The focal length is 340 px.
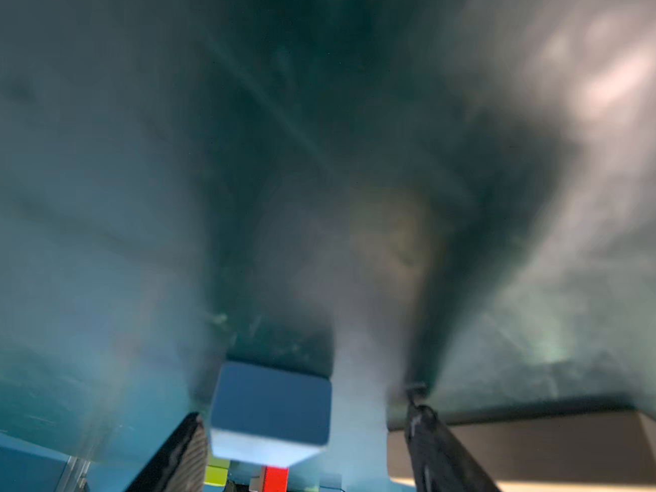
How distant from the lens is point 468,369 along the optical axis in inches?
2.96

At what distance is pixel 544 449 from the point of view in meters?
0.091

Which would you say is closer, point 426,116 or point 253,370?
point 426,116

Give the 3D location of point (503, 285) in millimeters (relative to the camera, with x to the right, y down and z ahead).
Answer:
(25, 5, 51)

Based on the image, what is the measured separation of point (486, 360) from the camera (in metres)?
0.071

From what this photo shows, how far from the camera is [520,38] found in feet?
0.089

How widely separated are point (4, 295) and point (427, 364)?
3.65 inches

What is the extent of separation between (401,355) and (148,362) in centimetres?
7.1

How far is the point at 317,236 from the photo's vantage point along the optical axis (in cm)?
4.6

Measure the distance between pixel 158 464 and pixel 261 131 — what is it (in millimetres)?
81

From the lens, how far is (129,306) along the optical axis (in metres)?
0.066

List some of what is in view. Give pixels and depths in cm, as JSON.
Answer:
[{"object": "light blue block", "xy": [269, 409], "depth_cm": 7.9}]

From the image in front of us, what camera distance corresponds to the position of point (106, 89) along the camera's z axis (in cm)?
3.1

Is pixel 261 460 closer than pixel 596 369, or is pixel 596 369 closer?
pixel 596 369

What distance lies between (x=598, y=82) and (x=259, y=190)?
0.032 m

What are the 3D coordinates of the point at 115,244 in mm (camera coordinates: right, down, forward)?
(-33, 0, 50)

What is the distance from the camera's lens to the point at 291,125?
3.3cm

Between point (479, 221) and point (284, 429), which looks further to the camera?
point (284, 429)
